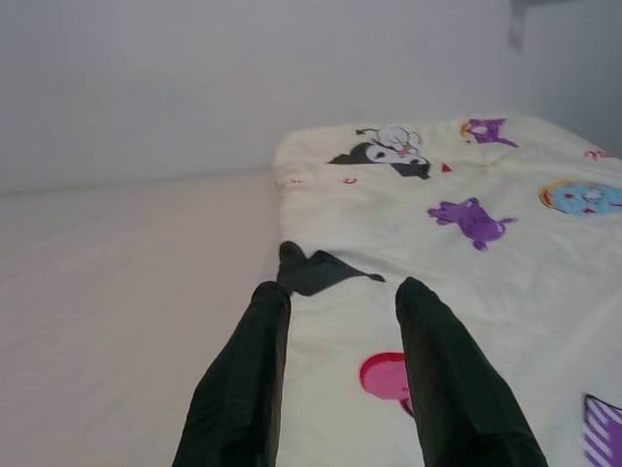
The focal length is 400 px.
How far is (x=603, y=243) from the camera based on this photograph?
444 mm

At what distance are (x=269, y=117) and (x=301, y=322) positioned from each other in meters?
0.622

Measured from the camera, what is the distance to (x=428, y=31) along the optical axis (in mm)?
830

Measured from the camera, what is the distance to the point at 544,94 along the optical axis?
35.12 inches

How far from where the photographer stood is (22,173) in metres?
0.913

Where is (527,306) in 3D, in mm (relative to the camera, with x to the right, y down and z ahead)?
(188, 65, 350)

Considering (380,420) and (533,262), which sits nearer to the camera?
(380,420)

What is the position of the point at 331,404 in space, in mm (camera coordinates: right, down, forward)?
(12, 124, 288)

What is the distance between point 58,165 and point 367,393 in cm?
92.5

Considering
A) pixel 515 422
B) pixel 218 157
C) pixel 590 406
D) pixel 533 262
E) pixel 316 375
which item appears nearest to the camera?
pixel 515 422

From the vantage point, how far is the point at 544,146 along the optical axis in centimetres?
75.8

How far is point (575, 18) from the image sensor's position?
0.836m

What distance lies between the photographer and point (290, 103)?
34.39 inches

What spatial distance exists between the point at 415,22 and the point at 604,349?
2.446 ft

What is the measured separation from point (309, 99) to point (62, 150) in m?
0.570

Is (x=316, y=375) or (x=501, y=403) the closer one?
(x=501, y=403)

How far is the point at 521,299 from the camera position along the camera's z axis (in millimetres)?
362
